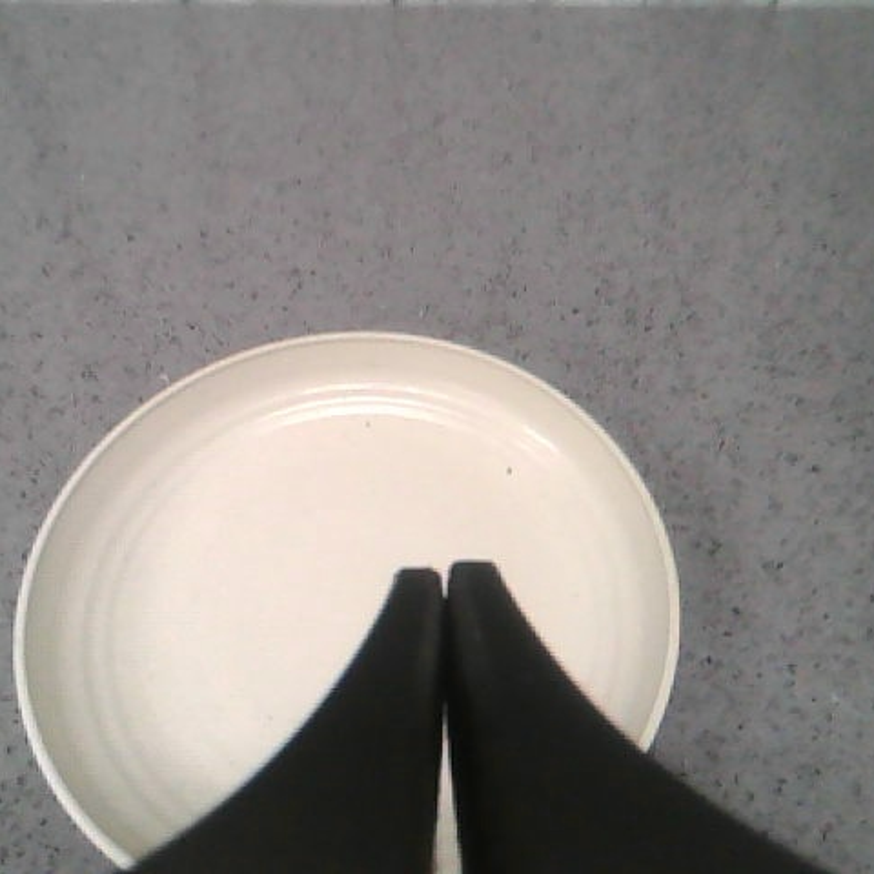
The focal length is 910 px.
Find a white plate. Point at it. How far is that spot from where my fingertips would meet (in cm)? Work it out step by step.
Where the fingertips would meet: pixel (441, 627), depth ≈ 12.0 cm
White plate: pixel (217, 556), depth ≈ 30.7 cm
Ahead = object depth − fingertip depth = 30.7 − 12.0 = 18.7 cm
Right of the fingertips ≈ -7.5 cm
Down from the fingertips ≈ 2.2 cm
Total distance = √(ahead² + right² + down²) = √(18.7² + (-7.5)² + 2.2²) = 20.3 cm
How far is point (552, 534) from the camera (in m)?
0.31
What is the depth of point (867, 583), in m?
0.31
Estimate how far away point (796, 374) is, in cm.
37.5
